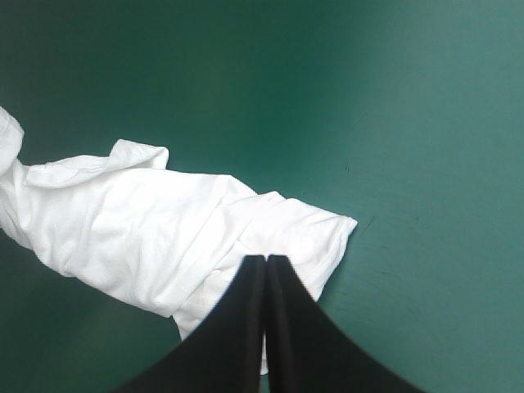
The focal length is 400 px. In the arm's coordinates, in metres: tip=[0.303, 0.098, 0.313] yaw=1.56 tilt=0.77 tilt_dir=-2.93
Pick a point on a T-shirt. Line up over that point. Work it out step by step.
T-shirt: pixel (146, 228)
Spot straight below the gripper: (319, 322)
Offset right in the image ~ -0.161 m
Offset up in the image ~ 0.083 m
Image right, in the arm's axes = (cos(yaw), sin(yaw)) = (cos(1.56), sin(1.56)) = (0.011, 1.000)
Image up, in the arm's axes = (-sin(yaw), cos(yaw)) = (-1.000, 0.011)
Move = offset right * image right + offset up * image up = -0.161 * (0.011, 1.000) + 0.083 * (-1.000, 0.011) = (-0.085, -0.160) m
New position = tip + move = (0.303, 0.098) + (-0.085, -0.160) = (0.218, -0.062) m
Distance to move = sqrt((-0.085)**2 + (-0.160)**2) = 0.181 m
Lined up before moving (within 0.02 m)? 0.181 >= 0.02, so no
